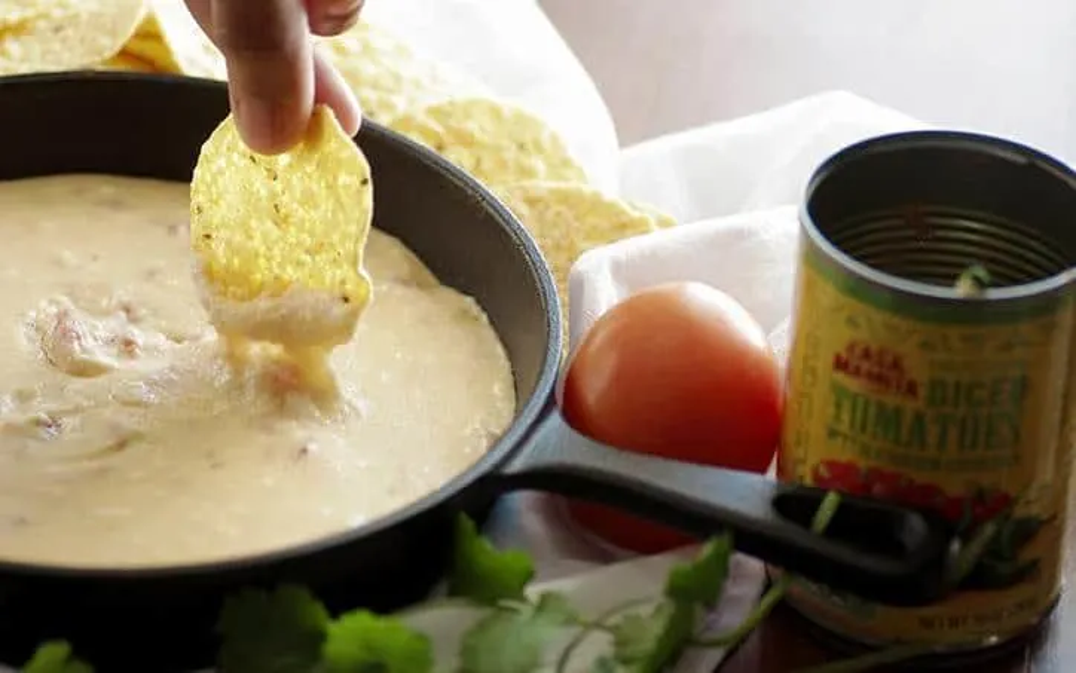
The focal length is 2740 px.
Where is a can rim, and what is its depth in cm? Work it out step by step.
Position in the image: (937, 141)
Endpoints: (806, 195), (1073, 189)
Span in the image = √((1073 - 806)² + (195 - 189)²) = 267 px
Physical span ≈ 7.0 cm
Distance from the camera = focal length · physical span / span in the image = 2740 · 7.0 / 267 = 71.8 cm
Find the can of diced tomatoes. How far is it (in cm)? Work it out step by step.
Position in the image: (938, 367)
Endpoints: (929, 131), (956, 648)
Span in the image = √((956 - 929)² + (648 - 131)²) = 518 px
Physical span ≈ 13.1 cm
Distance from the camera = focal length · physical span / span in the image = 2740 · 13.1 / 518 = 69.3 cm
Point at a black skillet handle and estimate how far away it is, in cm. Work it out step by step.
Position in the image: (752, 513)
Endpoints: (520, 450), (948, 566)
Span in the image = √((948 - 520)² + (566 - 450)²) = 443 px
Physical span ≈ 11.2 cm
Distance from the camera = focal length · physical span / span in the image = 2740 · 11.2 / 443 = 69.3 cm
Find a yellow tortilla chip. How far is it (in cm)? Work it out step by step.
Position in the image: (283, 236)
Endpoints: (289, 346), (315, 109)
Span in the image = √((315 - 289)² + (346 - 109)²) = 238 px
Physical span ≈ 7.0 cm
Distance from the camera = focal length · physical span / span in the image = 2740 · 7.0 / 238 = 80.6 cm
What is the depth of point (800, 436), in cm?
71.3
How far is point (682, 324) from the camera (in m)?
0.76
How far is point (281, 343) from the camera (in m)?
0.81
